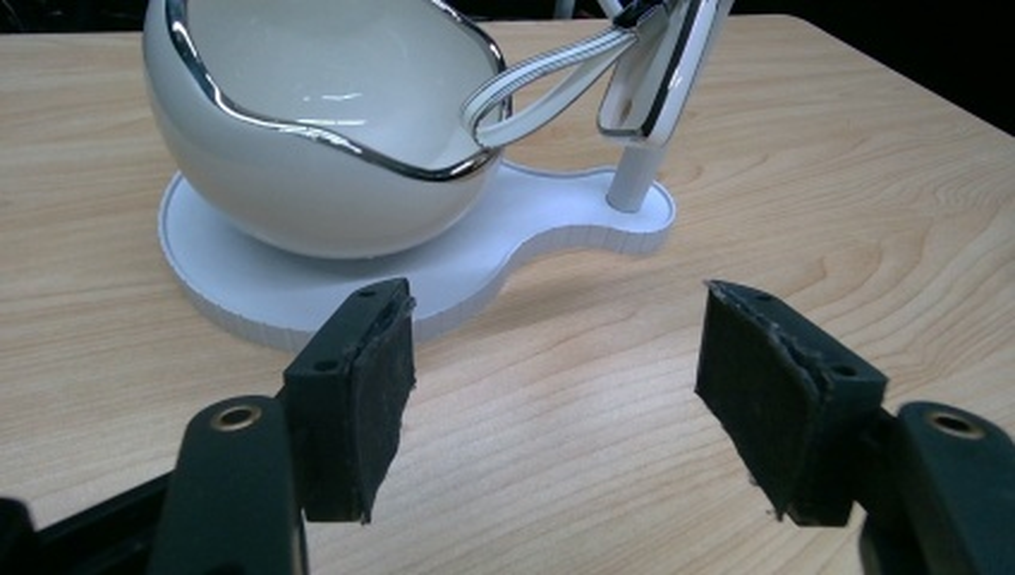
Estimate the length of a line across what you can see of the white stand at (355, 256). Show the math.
Physical size: about 23.2 cm
Endpoints: (173, 267), (663, 238)
Size in the image = sqrt((663 - 173)^2 + (267 - 238)^2) = 491 px
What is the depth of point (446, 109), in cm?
24.9
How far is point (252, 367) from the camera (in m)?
0.204
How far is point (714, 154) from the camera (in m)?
0.364
